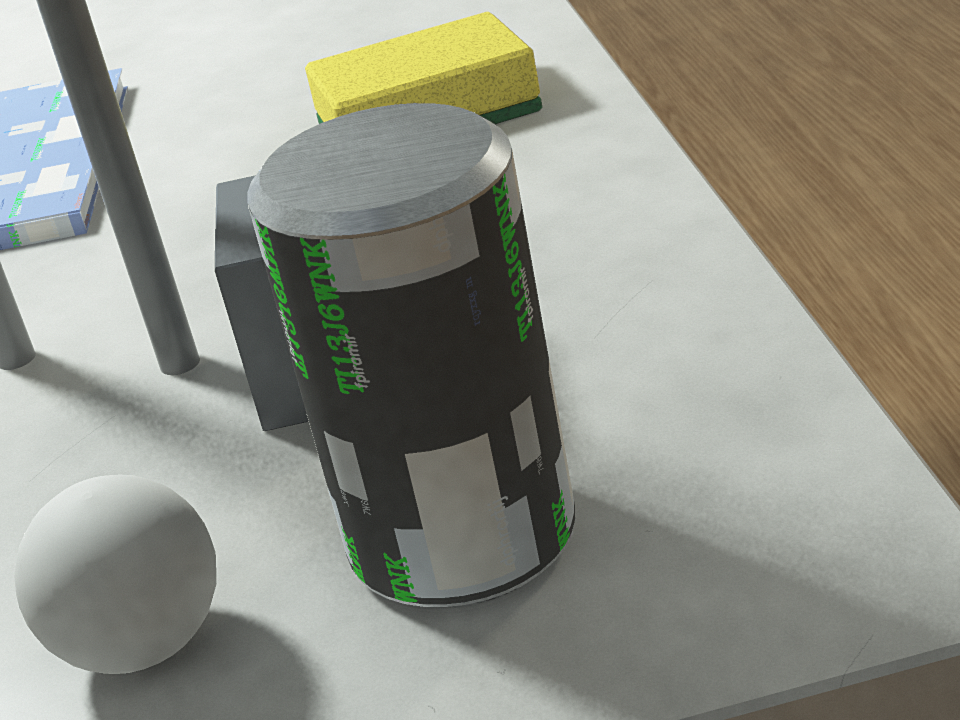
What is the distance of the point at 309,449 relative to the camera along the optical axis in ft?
1.635

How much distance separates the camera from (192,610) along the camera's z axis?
0.407 metres

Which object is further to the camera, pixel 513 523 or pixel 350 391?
pixel 513 523

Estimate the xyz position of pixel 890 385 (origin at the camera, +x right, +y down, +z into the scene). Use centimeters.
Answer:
(44.8, 2.8, 171.0)

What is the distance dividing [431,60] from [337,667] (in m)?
0.340

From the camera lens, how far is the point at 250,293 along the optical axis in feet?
1.587

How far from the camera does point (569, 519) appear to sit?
43.1 cm

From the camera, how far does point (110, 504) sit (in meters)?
0.401

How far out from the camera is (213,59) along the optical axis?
812 mm

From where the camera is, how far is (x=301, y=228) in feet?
1.189

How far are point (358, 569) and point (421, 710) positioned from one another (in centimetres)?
5.1

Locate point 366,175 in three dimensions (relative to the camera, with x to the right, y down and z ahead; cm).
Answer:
(-2.7, -4.4, 37.3)

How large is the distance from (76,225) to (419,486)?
1.041 ft

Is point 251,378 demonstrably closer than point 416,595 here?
No

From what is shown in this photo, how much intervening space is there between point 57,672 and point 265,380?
0.117 meters

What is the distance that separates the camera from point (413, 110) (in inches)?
15.79
